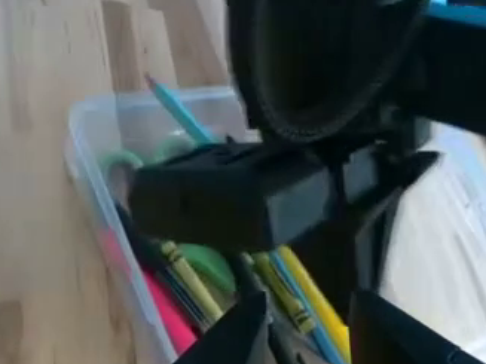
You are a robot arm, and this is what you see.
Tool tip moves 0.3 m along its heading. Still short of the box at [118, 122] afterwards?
nope
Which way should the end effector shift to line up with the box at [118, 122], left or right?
left
